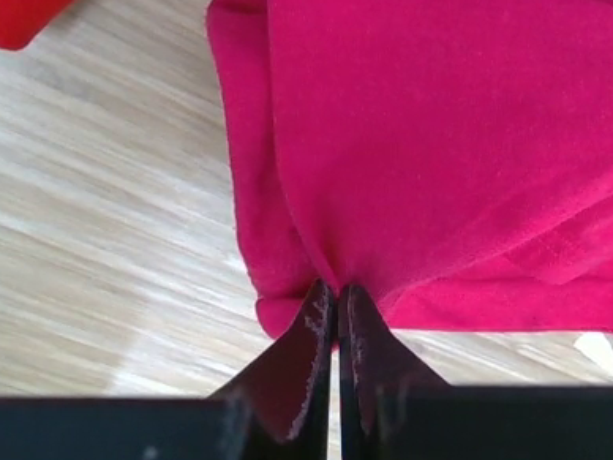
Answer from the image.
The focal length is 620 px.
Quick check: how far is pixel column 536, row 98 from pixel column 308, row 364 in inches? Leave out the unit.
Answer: 4.3
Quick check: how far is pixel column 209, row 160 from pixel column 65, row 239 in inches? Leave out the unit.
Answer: 2.2
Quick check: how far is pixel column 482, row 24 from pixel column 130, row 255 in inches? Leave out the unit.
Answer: 5.4
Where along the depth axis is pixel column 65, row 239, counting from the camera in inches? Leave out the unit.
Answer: 8.5
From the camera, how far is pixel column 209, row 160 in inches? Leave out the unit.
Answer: 8.2
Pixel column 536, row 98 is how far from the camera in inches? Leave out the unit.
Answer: 6.5
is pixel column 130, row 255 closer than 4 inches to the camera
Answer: No.
